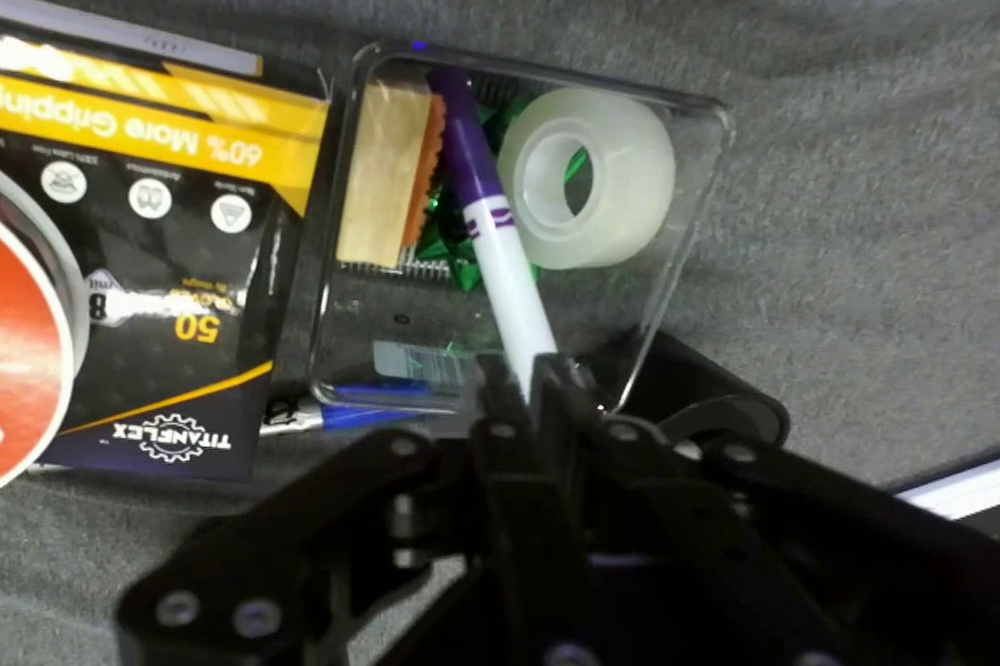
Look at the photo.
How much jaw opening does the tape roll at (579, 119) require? Around 2.0 inches across.
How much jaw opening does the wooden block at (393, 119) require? Around 0.7 inches across.
